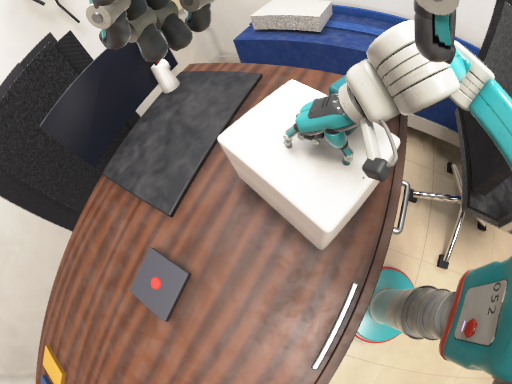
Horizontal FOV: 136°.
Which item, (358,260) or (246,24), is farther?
(246,24)

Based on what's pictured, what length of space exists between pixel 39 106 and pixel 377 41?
2.896 feet

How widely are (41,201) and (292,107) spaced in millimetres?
911

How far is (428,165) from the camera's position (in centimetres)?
109.5

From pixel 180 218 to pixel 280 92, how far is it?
31.2 cm

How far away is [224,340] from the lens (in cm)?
30.7

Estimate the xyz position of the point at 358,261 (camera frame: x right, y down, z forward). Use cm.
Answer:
(17.0, 11.5, 31.7)

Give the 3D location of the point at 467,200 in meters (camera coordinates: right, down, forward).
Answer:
(0.726, 0.029, 0.486)

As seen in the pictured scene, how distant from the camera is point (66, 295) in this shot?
1.349 feet

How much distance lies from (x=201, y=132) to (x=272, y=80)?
0.252 metres

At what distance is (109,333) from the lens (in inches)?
13.56

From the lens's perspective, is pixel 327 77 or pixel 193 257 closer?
pixel 193 257

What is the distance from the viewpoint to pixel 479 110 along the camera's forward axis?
159 mm

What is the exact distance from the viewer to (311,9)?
0.899m

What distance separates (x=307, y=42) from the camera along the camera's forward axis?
0.927m

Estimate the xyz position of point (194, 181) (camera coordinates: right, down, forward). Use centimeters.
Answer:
(-13.5, -2.3, 45.9)

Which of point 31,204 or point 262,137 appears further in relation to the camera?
point 31,204

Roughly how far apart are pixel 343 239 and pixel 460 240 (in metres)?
1.209

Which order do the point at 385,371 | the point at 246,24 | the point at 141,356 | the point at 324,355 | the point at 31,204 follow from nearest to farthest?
the point at 324,355
the point at 141,356
the point at 31,204
the point at 385,371
the point at 246,24

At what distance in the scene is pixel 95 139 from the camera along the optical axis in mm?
484

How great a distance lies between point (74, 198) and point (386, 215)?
101.5cm

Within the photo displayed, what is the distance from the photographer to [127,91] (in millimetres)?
521

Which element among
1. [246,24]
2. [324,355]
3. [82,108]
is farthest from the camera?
[246,24]
